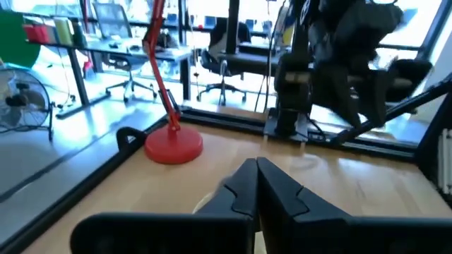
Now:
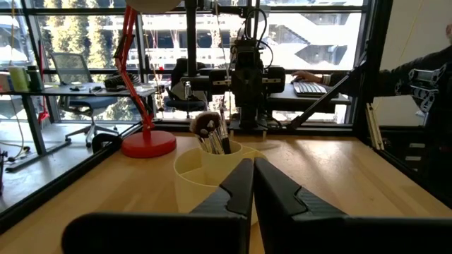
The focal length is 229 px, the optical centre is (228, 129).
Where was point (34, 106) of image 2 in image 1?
[78, 59]
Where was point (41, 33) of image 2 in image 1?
out of view
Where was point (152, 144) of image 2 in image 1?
[177, 149]
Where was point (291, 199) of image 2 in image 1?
on the gripper
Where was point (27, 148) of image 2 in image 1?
[73, 97]
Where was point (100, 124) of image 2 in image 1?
[137, 79]
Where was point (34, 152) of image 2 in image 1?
[79, 101]
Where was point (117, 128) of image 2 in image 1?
[153, 84]
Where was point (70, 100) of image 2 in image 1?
[111, 54]
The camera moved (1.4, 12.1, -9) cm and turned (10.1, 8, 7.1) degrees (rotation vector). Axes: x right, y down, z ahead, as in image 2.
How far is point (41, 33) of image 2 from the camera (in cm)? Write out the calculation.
In image 1: out of view, so can't triangulate
Estimated depth ≈ 336.9 cm
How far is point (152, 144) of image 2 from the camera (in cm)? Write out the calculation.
In image 1: (177, 149)
Lens distortion: small
With the camera's turn undone = (177, 149) rotated by (-10.1, -8, -7.1) degrees = (145, 201)
Shift in y = 201 - 144 = 57 px
Pixels from centre = 201 - 129 = 72 px
Depth = (focal length · move down - pixels from centre · move ahead) / shift = (229 · 12.1 - 72 · (-9)) / 57 = (2770.9 - (-648)) / 57 = 3418.9 / 57 = 60.0 cm
